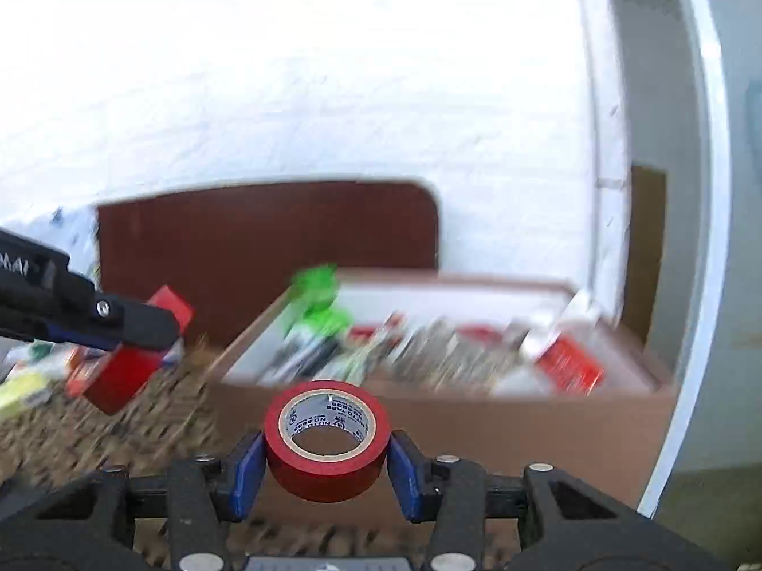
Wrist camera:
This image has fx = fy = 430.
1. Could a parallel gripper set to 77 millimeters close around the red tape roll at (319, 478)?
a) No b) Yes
b) Yes
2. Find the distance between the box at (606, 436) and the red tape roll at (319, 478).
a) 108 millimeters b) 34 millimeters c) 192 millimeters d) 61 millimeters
c) 192 millimeters
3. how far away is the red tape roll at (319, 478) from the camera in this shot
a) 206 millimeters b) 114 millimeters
b) 114 millimeters
